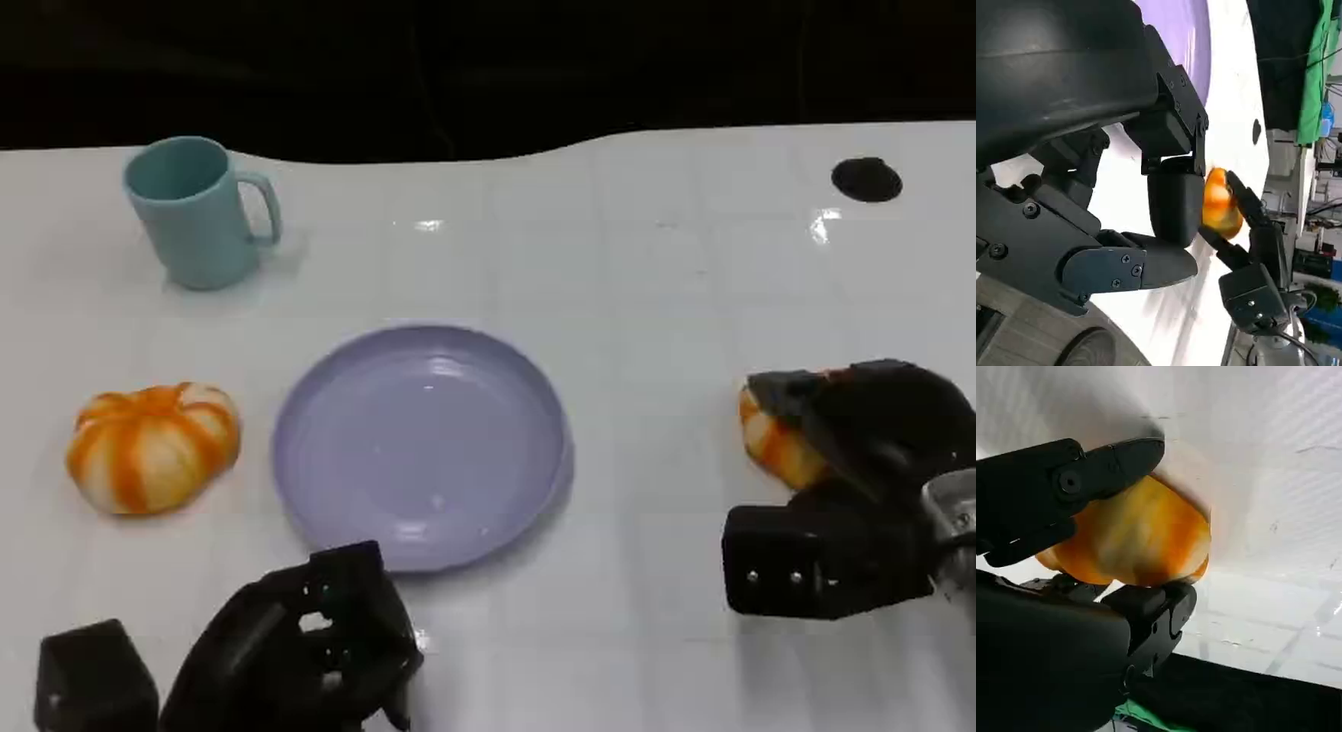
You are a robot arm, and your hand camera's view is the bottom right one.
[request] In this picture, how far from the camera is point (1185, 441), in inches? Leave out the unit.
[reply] 4.8
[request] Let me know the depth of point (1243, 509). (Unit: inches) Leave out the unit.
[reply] 5.7
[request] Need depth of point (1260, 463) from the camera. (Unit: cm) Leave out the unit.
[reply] 12.1
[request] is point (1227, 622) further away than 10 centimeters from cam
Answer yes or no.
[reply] yes
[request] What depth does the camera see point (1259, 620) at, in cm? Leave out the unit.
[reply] 24.0
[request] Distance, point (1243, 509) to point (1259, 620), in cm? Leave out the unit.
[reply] 12.8
